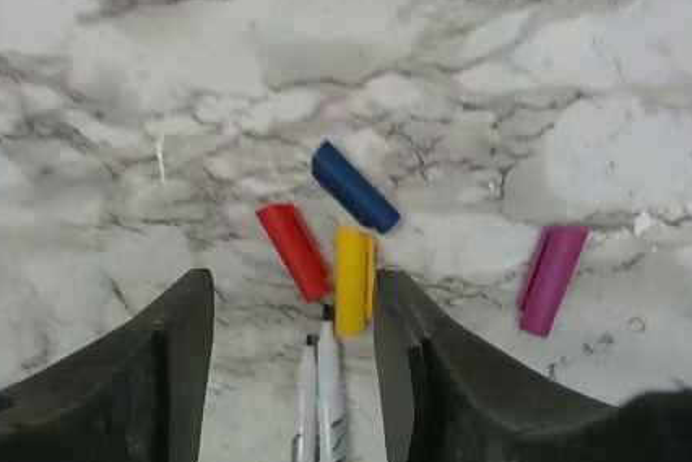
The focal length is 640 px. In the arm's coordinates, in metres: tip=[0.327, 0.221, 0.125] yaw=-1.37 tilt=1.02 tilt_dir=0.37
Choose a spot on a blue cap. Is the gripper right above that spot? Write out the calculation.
Blue cap: at (337, 174)
Going straight down, the gripper lands at: (365, 280)
Gap right in the picture ≈ -0.010 m
Gap up in the picture ≈ 0.040 m
Picture right, in the arm's axes = (cos(yaw), sin(yaw)) = (cos(-1.37), sin(-1.37)) = (0.199, -0.980)
Picture up, in the arm's axes = (-sin(yaw), cos(yaw)) = (0.980, 0.199)
Move = gap right · picture right + gap up · picture up = -0.010 · (0.199, -0.980) + 0.040 · (0.980, 0.199) = (0.037, 0.018) m
Goal = tip + move = (0.327, 0.221) + (0.037, 0.018) = (0.364, 0.239) m
Distance to move = √(0.037² + 0.018²) = 0.041 m
Lined up (within 0.02 m)? 0.041 ≥ 0.02, so no
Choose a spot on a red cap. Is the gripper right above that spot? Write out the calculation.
Red cap: at (281, 220)
Going straight down, the gripper lands at: (365, 280)
Gap right in the picture ≈ -0.033 m
Gap up in the picture ≈ 0.023 m
Picture right, in the arm's axes = (cos(yaw), sin(yaw)) = (cos(-1.37), sin(-1.37)) = (0.199, -0.980)
Picture up, in the arm's axes = (-sin(yaw), cos(yaw)) = (0.980, 0.199)
Move = gap right · picture right + gap up · picture up = -0.033 · (0.199, -0.980) + 0.023 · (0.980, 0.199) = (0.016, 0.037) m
Goal = tip + move = (0.327, 0.221) + (0.016, 0.037) = (0.343, 0.258) m
Distance to move = √(0.016² + 0.037²) = 0.040 m
Lined up (within 0.02 m)? 0.040 ≥ 0.02, so no
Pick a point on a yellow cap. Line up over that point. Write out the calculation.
Yellow cap: at (354, 248)
Going straight down, the gripper lands at: (365, 280)
Gap right in the picture ≈ -0.004 m
Gap up in the picture ≈ 0.012 m
Picture right, in the arm's axes = (cos(yaw), sin(yaw)) = (cos(-1.37), sin(-1.37)) = (0.199, -0.980)
Picture up, in the arm's axes = (-sin(yaw), cos(yaw)) = (0.980, 0.199)
Move = gap right · picture right + gap up · picture up = -0.004 · (0.199, -0.980) + 0.012 · (0.980, 0.199) = (0.011, 0.006) m
Goal = tip + move = (0.327, 0.221) + (0.011, 0.006) = (0.338, 0.227) m
Distance to move = √(0.011² + 0.006²) = 0.013 m
Lined up already (within 0.02 m)? 0.013 < 0.02, so yes
